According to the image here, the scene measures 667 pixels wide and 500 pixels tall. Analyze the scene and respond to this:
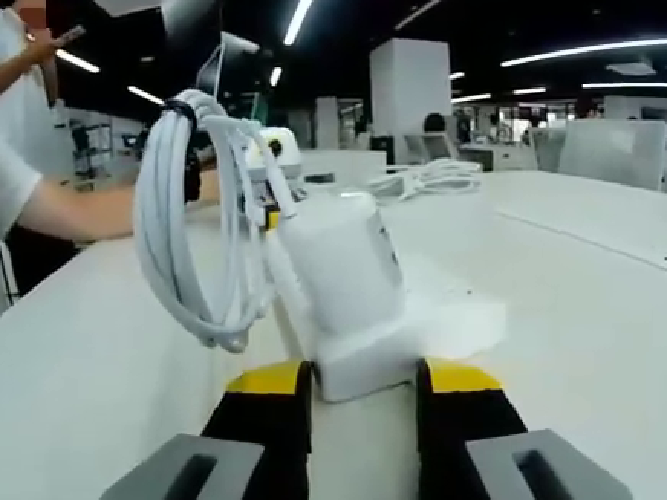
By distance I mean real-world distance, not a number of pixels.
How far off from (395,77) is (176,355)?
500.7 centimetres

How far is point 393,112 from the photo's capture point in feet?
14.904

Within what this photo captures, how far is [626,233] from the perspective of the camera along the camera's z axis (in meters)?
0.271

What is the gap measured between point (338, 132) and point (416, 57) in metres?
1.988

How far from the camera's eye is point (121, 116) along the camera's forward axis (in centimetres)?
522.1

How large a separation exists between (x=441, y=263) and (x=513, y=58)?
580.9 cm

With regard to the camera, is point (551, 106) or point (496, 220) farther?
point (551, 106)

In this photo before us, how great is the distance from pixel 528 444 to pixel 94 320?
274mm

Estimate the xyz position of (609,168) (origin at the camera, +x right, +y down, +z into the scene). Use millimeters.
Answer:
(892, -249, 748)

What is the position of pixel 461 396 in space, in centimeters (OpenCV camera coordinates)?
(3.6, 4.3, 8.2)

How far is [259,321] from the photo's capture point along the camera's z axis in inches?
7.87

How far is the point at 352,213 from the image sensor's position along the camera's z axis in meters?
0.109

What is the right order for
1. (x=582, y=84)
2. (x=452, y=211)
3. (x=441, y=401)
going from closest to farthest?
(x=441, y=401) < (x=452, y=211) < (x=582, y=84)

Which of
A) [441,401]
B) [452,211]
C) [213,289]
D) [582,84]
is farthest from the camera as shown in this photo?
[582,84]

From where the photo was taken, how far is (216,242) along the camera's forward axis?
1.252 feet

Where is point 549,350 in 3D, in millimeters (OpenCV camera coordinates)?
(110, 55, 135)

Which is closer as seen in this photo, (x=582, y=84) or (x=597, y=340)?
(x=597, y=340)

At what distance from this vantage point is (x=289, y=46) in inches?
185.62

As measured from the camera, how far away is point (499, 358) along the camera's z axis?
0.461ft

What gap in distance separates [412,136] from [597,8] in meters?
3.251

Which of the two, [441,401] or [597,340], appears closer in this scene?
[441,401]

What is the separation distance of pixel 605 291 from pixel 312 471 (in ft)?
0.725

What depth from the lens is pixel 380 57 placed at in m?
4.612
